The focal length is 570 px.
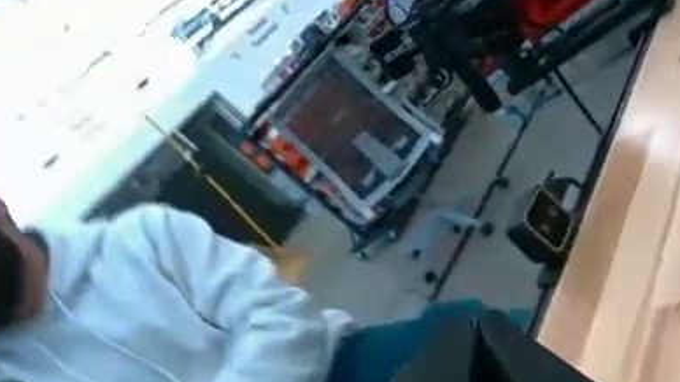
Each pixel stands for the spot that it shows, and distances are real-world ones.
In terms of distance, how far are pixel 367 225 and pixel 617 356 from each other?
9.456ft

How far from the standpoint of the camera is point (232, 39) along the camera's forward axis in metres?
4.63

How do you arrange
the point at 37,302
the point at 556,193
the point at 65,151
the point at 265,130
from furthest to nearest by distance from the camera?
the point at 65,151 > the point at 265,130 > the point at 37,302 > the point at 556,193

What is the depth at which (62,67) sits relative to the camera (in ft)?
14.42

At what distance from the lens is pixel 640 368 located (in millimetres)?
305

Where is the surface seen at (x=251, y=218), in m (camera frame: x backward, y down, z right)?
(-4.521, 0.218, -0.659)

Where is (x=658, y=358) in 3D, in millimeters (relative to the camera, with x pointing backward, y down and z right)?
(-299, 96, 183)

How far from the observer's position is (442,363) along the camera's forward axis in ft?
0.25

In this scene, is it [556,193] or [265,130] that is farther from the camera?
[265,130]

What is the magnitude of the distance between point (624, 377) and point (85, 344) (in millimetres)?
636

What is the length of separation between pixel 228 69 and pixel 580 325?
4.45 m

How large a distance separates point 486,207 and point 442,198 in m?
0.82

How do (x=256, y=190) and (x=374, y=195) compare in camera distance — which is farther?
(x=256, y=190)

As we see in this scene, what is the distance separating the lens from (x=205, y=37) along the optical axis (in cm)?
460.0

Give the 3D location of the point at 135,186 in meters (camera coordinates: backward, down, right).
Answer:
(-4.424, -0.018, -1.465)

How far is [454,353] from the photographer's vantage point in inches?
3.16

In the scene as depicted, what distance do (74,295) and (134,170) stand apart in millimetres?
3877

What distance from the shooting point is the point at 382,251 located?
14.872 ft

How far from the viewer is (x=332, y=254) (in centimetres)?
460.6

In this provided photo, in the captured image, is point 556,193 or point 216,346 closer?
point 556,193

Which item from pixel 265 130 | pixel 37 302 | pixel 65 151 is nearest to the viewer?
pixel 37 302

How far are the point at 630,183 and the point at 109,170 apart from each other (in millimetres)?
4377

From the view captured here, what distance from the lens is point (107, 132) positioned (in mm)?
4425
